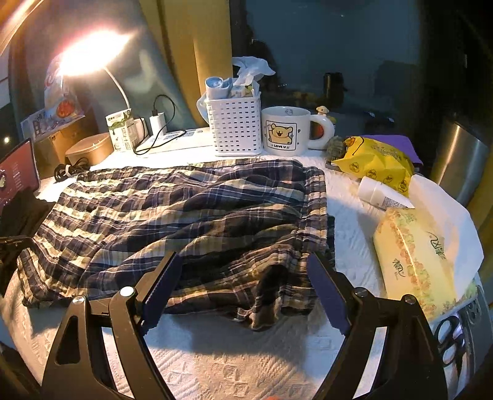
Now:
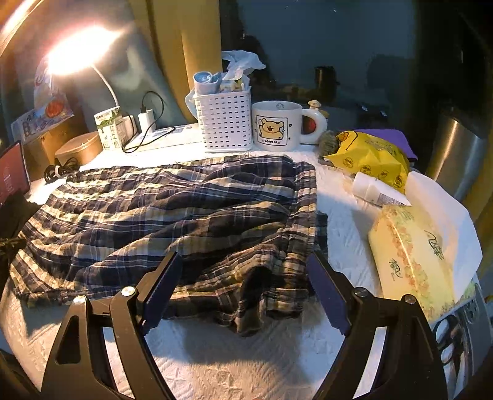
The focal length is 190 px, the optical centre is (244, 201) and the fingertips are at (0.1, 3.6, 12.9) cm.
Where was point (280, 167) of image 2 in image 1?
[291, 172]
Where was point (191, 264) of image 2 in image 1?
[208, 263]
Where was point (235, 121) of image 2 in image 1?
[245, 126]
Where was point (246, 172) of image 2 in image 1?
[259, 175]
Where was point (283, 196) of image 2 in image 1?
[294, 199]
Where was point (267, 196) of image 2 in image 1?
[280, 198]
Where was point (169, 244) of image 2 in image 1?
[186, 244]
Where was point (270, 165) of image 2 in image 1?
[281, 169]
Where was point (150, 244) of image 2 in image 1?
[167, 245]
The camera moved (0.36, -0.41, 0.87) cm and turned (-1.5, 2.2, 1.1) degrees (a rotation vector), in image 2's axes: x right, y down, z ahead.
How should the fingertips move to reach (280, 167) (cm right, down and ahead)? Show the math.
Same point in image 1: (291, 172)
Lens distortion: small
With the camera's turn undone = (291, 172) rotated by (1.5, -2.2, -1.1) degrees = (283, 166)
Shift in x = 283 - 280 = 3 px, too small to triangulate
Estimated depth ≈ 20.0 cm
Right of the camera = (x - centre x) * depth / focal length = (280 - 244) * 20.0 / 190 = 3.8 cm
Down from the camera = (y - centre y) * depth / focal length = (167 - 201) * 20.0 / 190 = -3.6 cm
Offset = (right, down, depth) - fingertips = (3.8, -3.6, 20.0) - (0.1, 3.6, 12.9) = (3.7, -7.2, 7.1) cm
Between the fingers? no
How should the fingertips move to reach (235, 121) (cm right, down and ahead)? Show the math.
Same point in image 1: (245, 126)
Lens distortion: small
With the camera's turn undone = (245, 126) rotated by (1.5, -2.2, -1.1) degrees = (236, 120)
Shift in x = 236 - 235 = 1 px, too small to triangulate
Estimated depth ≈ 31.1 cm
Right of the camera ≈ -1.6 cm
Down from the camera ≈ -14.0 cm
Offset = (right, down, depth) - fingertips = (-1.6, -14.0, 31.1) - (0.1, 3.6, 12.9) = (-1.7, -17.6, 18.2) cm
Between the fingers? no
